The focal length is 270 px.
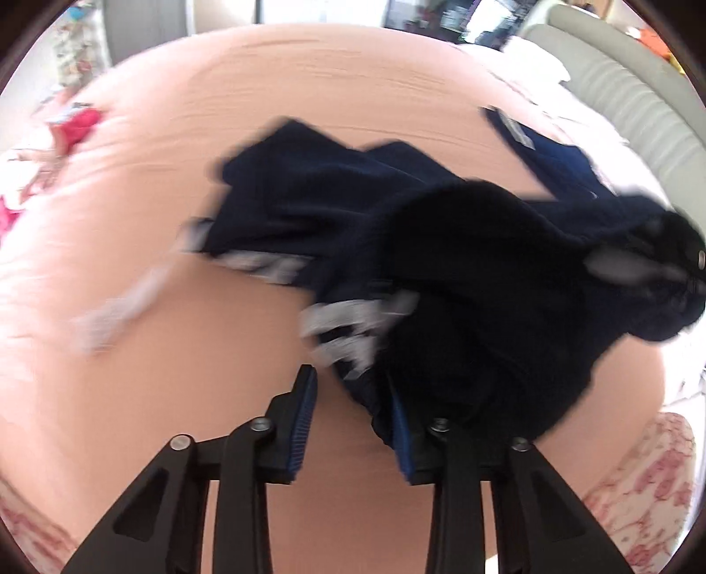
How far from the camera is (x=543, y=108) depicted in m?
0.53

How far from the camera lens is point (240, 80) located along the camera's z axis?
33.5cm

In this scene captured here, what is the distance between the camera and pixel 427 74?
0.44 meters
